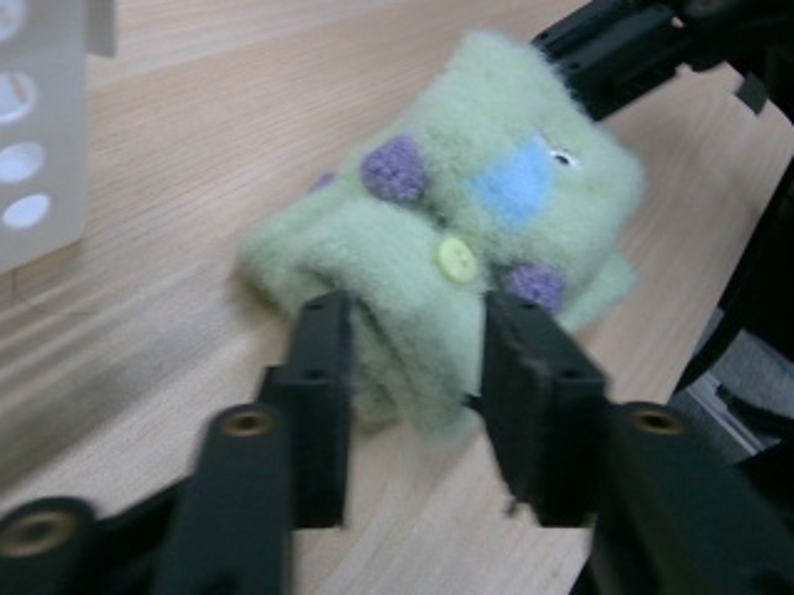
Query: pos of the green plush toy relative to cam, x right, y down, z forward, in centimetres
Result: (2.7, -2.4, 13.3)
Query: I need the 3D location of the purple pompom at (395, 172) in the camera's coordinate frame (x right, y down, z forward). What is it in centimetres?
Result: (0.5, -3.1, 13.2)
